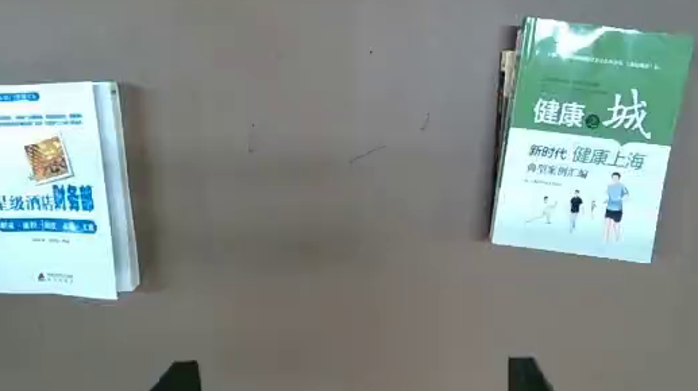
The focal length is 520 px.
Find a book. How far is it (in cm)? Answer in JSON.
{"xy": [45, 143], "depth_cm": 56.1}
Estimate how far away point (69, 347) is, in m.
0.633
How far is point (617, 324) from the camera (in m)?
0.614
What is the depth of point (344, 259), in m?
0.609
